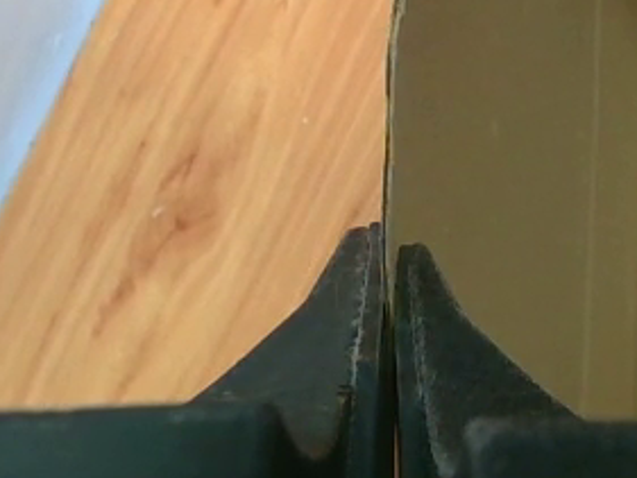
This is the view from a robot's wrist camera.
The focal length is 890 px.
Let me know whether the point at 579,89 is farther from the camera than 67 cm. no
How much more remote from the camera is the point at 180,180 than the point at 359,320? roughly 44.4 cm
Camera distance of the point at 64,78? roughly 62.2 cm
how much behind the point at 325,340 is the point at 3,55 roughly 50.3 cm
